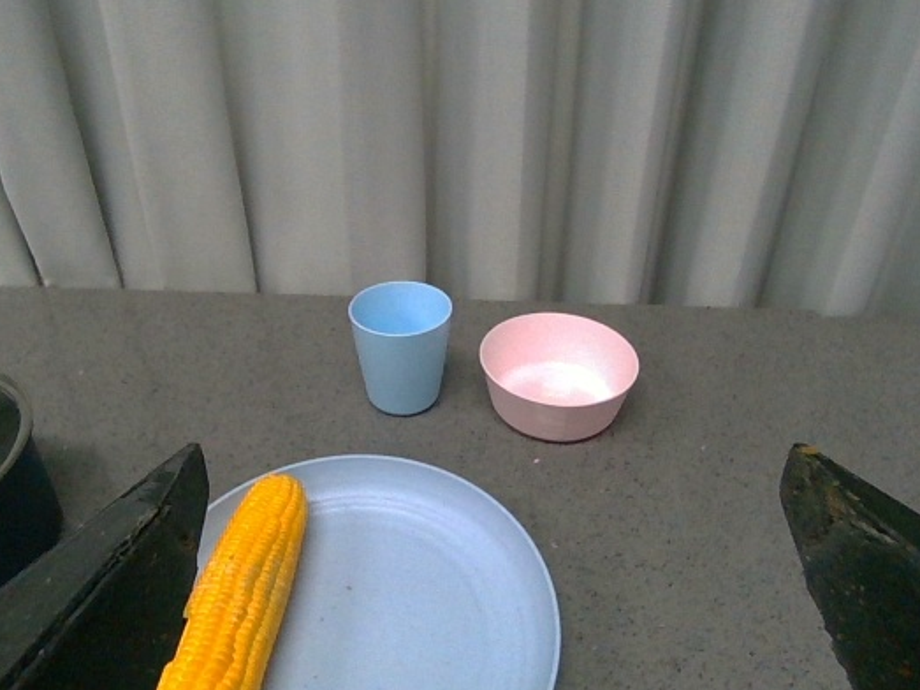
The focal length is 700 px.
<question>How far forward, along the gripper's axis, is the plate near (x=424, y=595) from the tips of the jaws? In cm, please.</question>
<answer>18.4</answer>
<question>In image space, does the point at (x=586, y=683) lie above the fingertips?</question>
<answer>no</answer>
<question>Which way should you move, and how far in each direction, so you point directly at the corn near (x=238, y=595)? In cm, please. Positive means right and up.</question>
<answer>[-10.0, -22.8]</answer>
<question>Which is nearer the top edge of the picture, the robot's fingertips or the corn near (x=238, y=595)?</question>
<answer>the robot's fingertips</answer>
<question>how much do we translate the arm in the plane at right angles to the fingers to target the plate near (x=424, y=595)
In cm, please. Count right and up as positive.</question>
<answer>[-0.8, -27.2]</answer>
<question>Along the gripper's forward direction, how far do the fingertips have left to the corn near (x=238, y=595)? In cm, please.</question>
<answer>15.0</answer>
